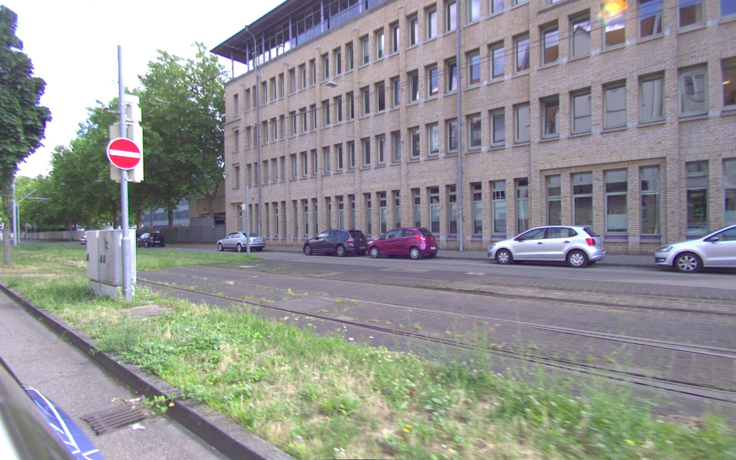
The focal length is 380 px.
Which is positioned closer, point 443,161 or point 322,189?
point 443,161

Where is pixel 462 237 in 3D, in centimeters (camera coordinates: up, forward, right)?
(-44, 2023, 531)

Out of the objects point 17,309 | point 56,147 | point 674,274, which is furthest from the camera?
point 56,147

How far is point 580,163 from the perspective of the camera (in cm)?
1659

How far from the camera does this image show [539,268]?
13234 millimetres

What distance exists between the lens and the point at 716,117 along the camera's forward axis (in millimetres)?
13827

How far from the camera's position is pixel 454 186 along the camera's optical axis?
2120 centimetres

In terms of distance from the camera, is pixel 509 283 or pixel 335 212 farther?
pixel 335 212

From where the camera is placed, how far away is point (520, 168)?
18378 mm

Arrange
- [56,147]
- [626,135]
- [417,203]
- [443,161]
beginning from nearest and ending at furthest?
[626,135] < [443,161] < [417,203] < [56,147]

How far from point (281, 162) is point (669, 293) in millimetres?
27423

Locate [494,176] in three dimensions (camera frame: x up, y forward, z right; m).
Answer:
(2.57, 19.27, 6.66)

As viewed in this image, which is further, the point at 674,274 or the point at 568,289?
the point at 674,274

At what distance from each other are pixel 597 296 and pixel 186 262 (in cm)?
1671

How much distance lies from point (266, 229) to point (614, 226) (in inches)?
986

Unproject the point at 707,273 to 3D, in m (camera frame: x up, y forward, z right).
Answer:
(-1.24, 10.77, 9.71)

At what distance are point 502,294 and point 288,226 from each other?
23689 mm

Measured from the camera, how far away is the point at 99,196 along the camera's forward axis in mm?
53976

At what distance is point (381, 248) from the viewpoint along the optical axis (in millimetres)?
18414

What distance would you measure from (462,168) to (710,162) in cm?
979

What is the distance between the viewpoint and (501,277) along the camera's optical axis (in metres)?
10.6

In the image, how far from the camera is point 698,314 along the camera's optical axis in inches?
236

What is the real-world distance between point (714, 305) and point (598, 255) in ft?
19.2
